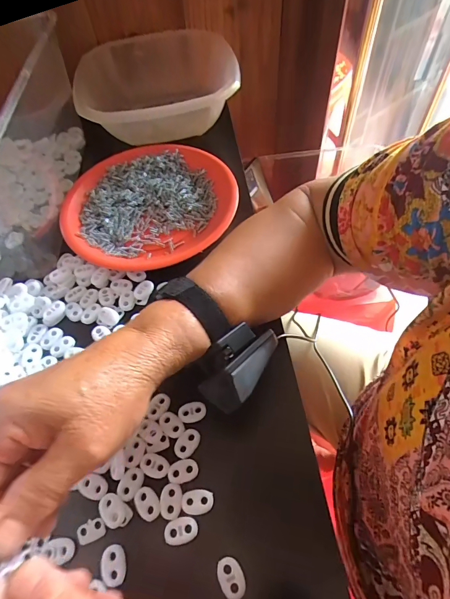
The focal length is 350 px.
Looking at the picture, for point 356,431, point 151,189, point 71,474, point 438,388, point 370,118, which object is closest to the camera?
point 71,474

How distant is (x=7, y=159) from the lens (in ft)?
1.505

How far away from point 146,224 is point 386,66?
59.2cm

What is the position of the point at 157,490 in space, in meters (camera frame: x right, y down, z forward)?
(-0.049, 0.139, 0.254)

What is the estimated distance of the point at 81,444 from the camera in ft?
0.575

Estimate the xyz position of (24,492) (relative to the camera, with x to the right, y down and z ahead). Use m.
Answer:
(-0.097, 0.093, 0.168)

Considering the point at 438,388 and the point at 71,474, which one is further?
the point at 438,388

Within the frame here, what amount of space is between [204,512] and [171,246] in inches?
9.97

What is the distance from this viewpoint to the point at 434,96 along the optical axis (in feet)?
2.934

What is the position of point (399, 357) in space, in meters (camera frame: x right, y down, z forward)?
(0.162, 0.054, 0.323)

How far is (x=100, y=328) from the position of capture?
0.328 meters

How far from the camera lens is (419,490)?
0.223m

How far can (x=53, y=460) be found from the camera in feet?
0.568

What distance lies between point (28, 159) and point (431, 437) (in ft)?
1.776

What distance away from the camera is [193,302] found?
243mm

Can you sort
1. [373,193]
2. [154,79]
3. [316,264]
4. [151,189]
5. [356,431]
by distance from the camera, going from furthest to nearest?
[154,79] > [151,189] > [356,431] > [316,264] > [373,193]

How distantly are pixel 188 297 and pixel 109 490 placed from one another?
153mm

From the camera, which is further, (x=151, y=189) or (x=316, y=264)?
(x=151, y=189)

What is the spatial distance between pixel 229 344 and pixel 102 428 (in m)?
0.095

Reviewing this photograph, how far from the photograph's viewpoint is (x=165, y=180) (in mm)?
421

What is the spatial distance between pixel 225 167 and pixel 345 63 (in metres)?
1.103

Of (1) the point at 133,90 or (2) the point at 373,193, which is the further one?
(1) the point at 133,90

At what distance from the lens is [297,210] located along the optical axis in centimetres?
29.5
